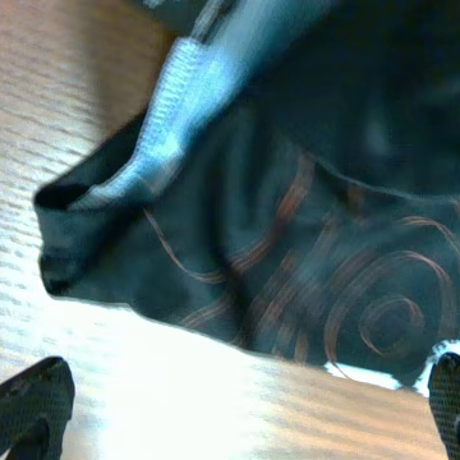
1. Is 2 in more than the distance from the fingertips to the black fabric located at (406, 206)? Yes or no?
No.
